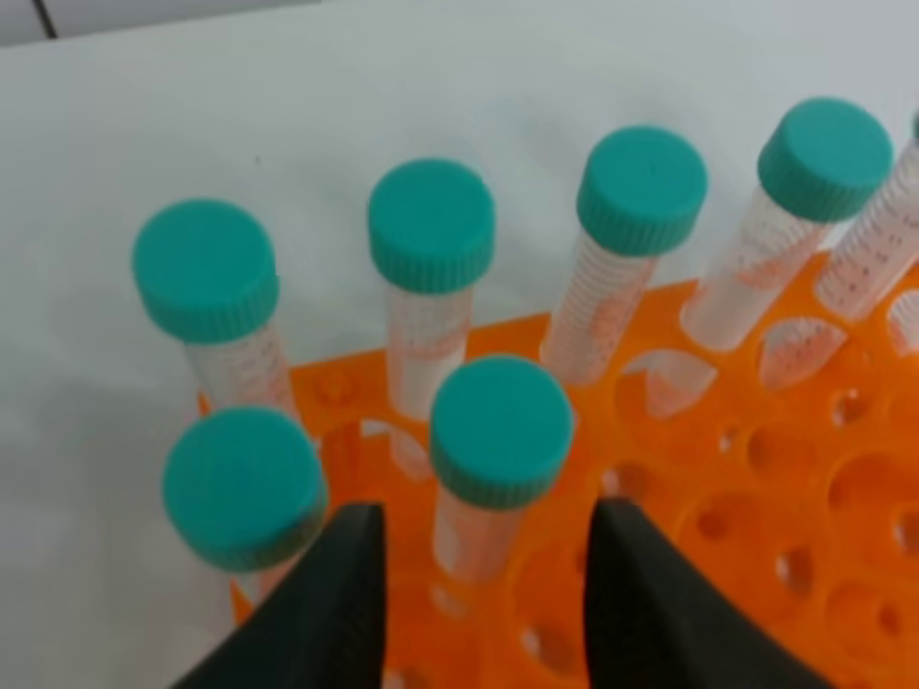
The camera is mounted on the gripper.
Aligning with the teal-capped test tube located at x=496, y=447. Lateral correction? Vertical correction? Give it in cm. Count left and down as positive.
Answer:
0.0, -1.9
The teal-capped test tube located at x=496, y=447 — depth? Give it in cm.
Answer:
11.5
